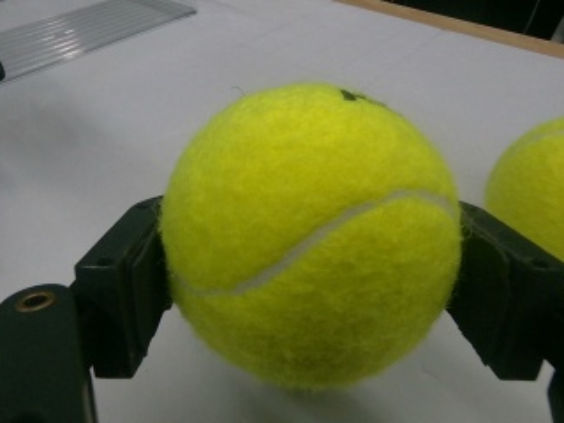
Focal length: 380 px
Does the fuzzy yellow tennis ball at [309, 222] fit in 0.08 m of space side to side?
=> yes
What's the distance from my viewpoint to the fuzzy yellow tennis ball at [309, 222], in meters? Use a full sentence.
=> In this image, the depth of the fuzzy yellow tennis ball at [309, 222] is roughly 0.053 m.
